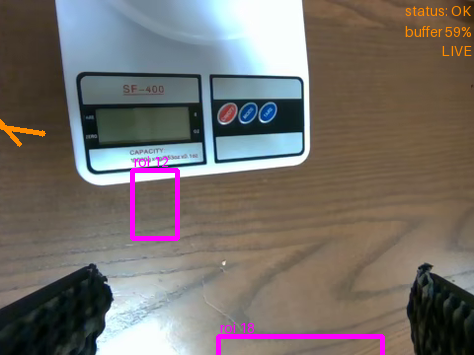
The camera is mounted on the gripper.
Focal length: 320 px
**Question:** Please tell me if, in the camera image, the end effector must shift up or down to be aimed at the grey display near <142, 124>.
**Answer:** up

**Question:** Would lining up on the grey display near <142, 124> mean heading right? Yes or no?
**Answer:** no

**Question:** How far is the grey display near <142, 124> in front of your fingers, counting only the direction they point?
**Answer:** roughly 4.3 in

